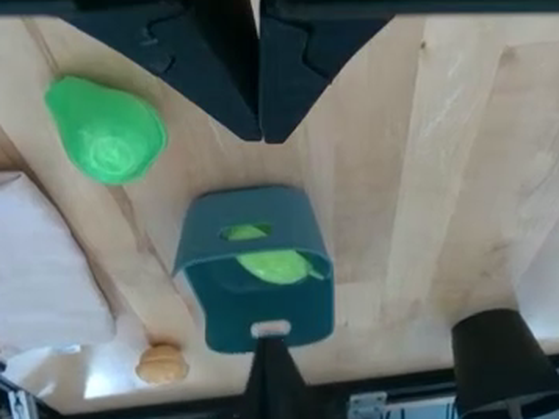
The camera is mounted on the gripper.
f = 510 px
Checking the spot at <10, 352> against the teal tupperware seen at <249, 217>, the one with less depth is the teal tupperware seen at <249, 217>.
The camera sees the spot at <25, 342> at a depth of 481 mm.
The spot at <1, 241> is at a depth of 353 mm.
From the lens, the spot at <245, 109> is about 90 mm away.
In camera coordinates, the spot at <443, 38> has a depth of 264 mm.
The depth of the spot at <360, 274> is 465 mm.
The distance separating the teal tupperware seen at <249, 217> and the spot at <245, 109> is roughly 239 mm.
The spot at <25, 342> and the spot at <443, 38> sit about 444 mm from each other.
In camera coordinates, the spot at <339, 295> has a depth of 497 mm.
